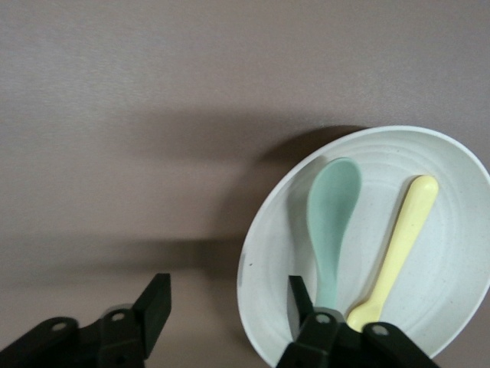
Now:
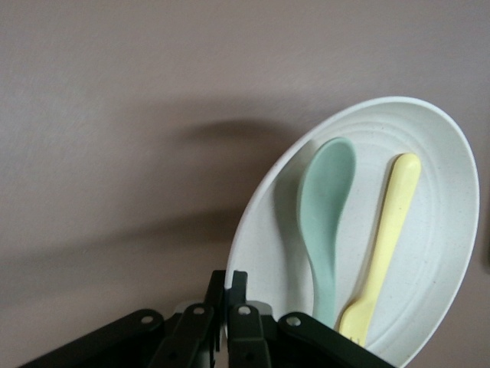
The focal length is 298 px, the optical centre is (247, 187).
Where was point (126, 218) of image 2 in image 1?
[261, 139]
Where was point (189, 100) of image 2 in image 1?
[362, 16]
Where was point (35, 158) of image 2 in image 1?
[187, 43]
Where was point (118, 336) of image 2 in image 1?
on the gripper
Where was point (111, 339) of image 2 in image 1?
on the gripper
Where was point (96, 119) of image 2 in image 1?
[261, 13]
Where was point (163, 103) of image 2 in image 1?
[334, 13]
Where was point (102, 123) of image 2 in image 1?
[265, 20]
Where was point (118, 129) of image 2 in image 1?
[280, 30]
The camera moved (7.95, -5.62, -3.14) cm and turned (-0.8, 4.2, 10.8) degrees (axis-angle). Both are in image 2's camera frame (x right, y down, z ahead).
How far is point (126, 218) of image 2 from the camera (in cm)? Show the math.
Match in image 1: (261, 139)
Lens distortion: small
With the camera's turn undone = (261, 139) rotated by (0.8, -4.2, -10.8) degrees = (230, 135)
Shift in x = 230 - 126 = 104 px
Pixels from centre = 230 - 247 = -17 px
Depth = (focal length * move right - pixels from centre * move ahead) / shift = (298 * 7.95 - (-17) * (-3.14)) / 104 = (2369.1 - 53.38) / 104 = 2315.72 / 104 = 22.3 cm
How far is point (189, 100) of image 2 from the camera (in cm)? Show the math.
Match in image 1: (362, 16)
Lens distortion: small
With the camera's turn undone = (362, 16) rotated by (0.8, -4.2, -10.8) degrees = (305, -2)
Shift in x = 305 - 189 = 116 px
Pixels from centre = 305 - 247 = 58 px
Depth = (focal length * move right - pixels from centre * move ahead) / shift = (298 * 7.95 - 58 * (-3.14)) / 116 = (2369.1 - (-182.12)) / 116 = 2551.22 / 116 = 22.0 cm
